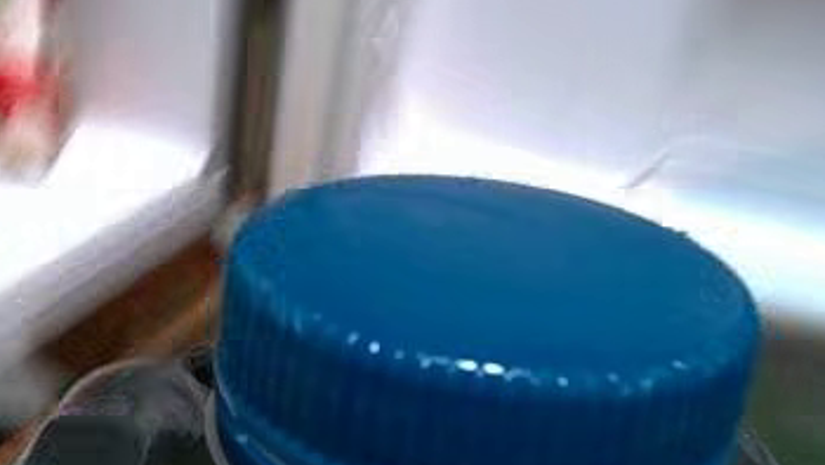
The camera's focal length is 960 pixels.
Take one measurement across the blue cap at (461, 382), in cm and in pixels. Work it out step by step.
Actual span ~ 3.3 cm
Opposite edges: (222, 335), (733, 437)
Apparent span = sqrt((733 - 222)**2 + (437 - 335)**2) = 521 px
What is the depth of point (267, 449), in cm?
6.2
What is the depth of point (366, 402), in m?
0.06
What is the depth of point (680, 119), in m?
0.43
